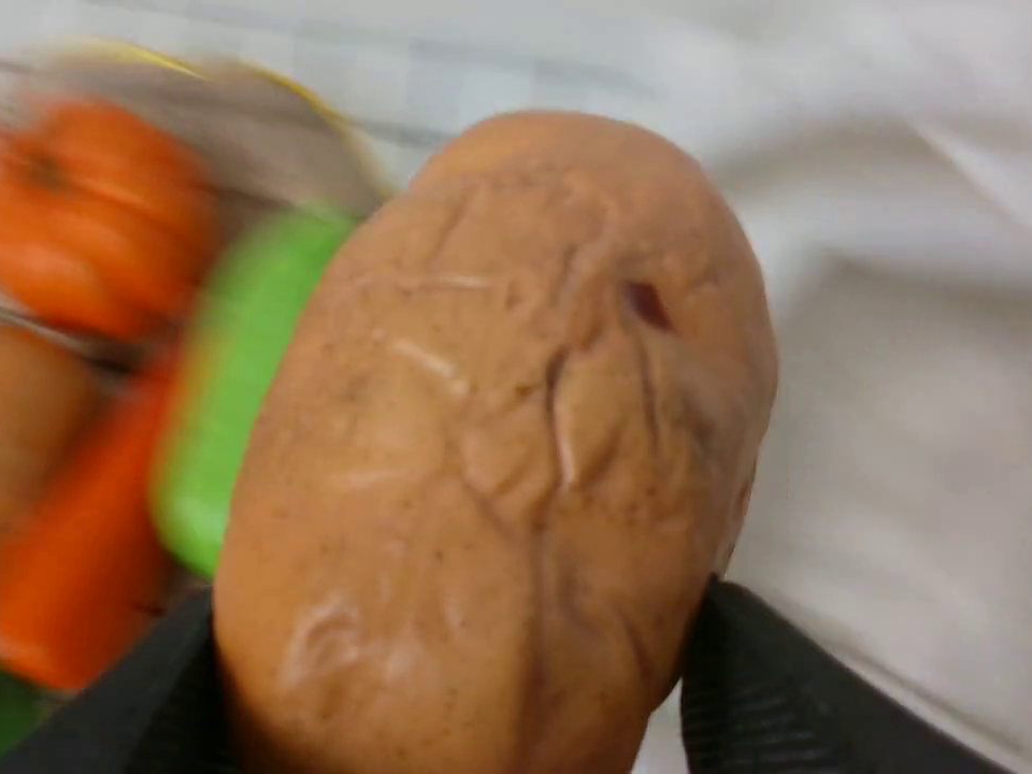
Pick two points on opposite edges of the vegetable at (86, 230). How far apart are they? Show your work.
True size ≈ 7.8 cm
Opposite edges: (70, 325), (108, 102)
Size in pixels = √((108 - 70)² + (325 - 102)²) = 226 px
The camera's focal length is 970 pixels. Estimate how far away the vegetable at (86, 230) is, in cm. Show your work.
Depth = focal length × true size / size in pixels = 970 × 7.8 / 226 = 33.5 cm
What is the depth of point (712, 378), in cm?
9.6
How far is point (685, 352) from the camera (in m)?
0.094
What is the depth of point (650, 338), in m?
0.091
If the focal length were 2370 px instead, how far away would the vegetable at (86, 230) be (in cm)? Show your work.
Depth = focal length × true size / size in pixels = 2370 × 7.8 / 226 = 81.8 cm
